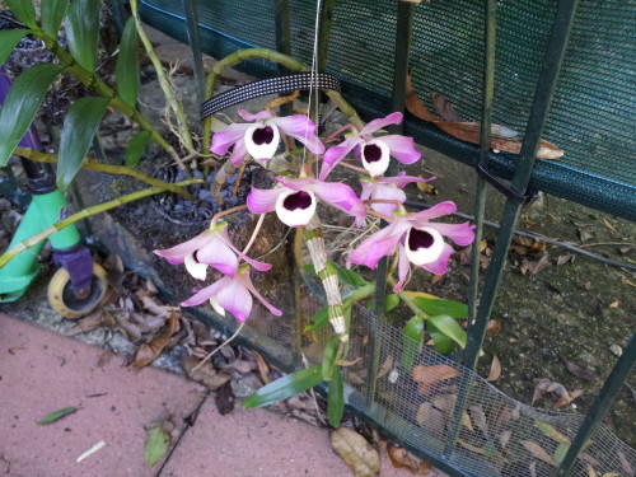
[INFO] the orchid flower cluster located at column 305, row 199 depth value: 48.7 cm.
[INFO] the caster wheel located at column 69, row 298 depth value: 100.5 cm.
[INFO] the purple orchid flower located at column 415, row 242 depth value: 50.1 cm.
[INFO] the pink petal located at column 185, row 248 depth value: 52.8 cm.
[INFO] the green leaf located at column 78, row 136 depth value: 62.1 cm.
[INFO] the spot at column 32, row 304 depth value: 103.4 cm.
